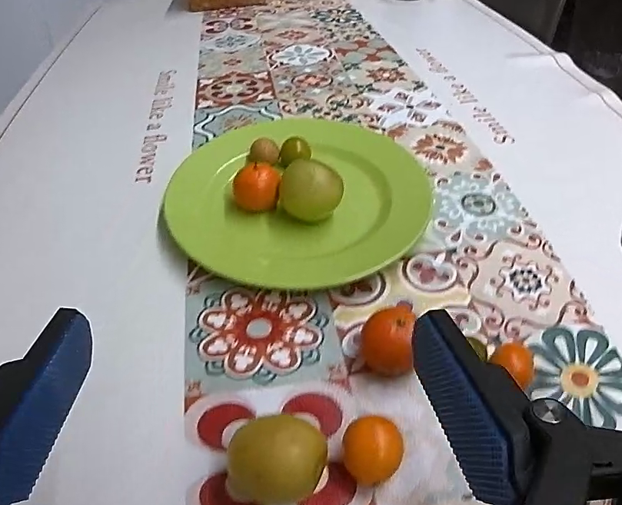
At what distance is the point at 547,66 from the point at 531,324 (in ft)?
1.672

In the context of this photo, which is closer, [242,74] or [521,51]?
[242,74]

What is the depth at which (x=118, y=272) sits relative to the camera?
13.66 inches

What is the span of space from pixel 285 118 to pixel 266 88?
0.084 m

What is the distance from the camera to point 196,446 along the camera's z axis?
9.92 inches

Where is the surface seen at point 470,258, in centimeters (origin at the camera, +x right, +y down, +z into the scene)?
(12.5, 0.7, 35.6)

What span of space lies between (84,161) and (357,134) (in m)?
0.291

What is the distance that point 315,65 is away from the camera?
0.620 m

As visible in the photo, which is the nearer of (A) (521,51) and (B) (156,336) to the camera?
(B) (156,336)

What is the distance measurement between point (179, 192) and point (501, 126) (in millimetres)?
361

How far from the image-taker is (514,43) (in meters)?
0.701

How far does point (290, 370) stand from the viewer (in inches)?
11.42

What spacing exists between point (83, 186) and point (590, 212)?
0.494 m

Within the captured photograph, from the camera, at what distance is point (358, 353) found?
299mm

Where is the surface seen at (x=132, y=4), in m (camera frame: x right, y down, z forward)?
(-0.412, -0.580, 0.943)

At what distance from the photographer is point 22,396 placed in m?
0.077

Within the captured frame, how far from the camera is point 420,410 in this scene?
26.9 cm

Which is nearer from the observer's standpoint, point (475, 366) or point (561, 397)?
point (475, 366)

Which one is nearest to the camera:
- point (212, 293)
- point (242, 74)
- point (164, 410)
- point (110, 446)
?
point (110, 446)

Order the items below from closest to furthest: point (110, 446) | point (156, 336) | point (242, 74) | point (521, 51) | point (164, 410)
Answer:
point (110, 446) → point (164, 410) → point (156, 336) → point (242, 74) → point (521, 51)

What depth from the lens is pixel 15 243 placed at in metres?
0.369

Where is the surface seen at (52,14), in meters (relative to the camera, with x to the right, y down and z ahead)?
(-1.122, -1.025, 1.653)

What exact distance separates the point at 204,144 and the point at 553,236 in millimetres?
354
